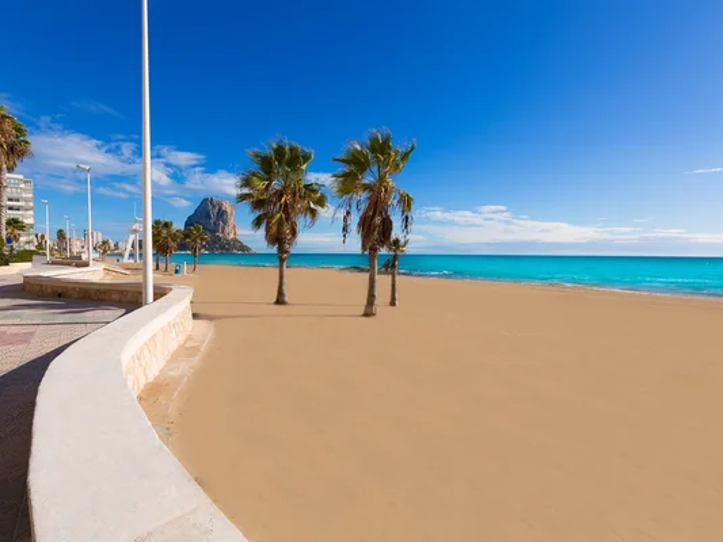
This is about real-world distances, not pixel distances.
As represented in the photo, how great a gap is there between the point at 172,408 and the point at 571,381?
799cm

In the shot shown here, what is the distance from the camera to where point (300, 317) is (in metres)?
14.4

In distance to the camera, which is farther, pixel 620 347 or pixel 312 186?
pixel 312 186

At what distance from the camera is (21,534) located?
2.59m

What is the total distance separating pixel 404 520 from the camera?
3524 mm

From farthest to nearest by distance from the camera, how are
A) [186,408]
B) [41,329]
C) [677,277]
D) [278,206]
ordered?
1. [677,277]
2. [278,206]
3. [41,329]
4. [186,408]

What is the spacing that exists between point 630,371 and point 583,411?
349 cm

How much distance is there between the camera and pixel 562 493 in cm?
404

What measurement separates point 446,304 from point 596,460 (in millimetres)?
17656

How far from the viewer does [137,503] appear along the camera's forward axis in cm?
170

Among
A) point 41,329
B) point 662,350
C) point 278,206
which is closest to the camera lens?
point 41,329

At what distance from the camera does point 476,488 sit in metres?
4.04

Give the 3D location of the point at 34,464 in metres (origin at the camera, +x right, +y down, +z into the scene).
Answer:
(-1.90, 1.12, 1.95)

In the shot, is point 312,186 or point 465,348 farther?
point 312,186

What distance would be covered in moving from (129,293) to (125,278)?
73.6ft

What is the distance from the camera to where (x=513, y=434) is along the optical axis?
5.33m

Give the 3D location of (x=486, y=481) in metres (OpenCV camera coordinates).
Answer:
(1.48, 2.52, 4.19)

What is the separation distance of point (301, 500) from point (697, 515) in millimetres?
4279

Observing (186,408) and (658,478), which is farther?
(186,408)

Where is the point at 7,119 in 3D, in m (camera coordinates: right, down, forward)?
(-26.31, -11.23, 24.85)

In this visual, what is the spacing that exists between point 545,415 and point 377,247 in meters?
10.0

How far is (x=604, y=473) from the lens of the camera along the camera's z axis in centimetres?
447

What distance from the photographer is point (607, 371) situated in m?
8.58
